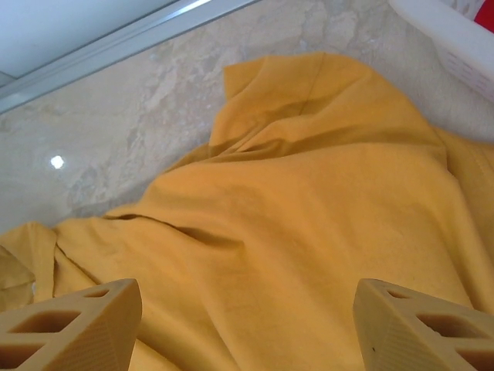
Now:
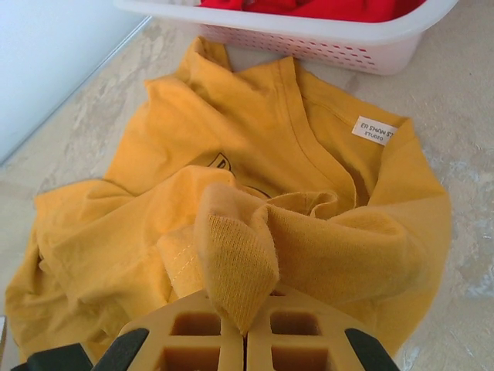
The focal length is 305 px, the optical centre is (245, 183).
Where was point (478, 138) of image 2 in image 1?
out of view
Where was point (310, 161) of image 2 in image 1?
out of view
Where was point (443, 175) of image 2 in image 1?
out of view
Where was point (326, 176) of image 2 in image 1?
out of view
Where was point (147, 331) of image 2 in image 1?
on the gripper
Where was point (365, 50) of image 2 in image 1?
out of view
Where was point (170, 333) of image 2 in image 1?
on the gripper
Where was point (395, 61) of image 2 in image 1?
out of view
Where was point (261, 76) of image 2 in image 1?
out of view
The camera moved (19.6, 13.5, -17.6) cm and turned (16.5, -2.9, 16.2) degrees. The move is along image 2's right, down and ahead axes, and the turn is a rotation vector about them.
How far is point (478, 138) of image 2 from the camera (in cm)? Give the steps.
Same point in image 1: out of view, so can't triangulate
Depth by eye: about 22.7 cm
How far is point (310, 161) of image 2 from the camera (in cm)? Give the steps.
Same point in image 1: out of view, so can't triangulate
Depth by eye: about 27.5 cm
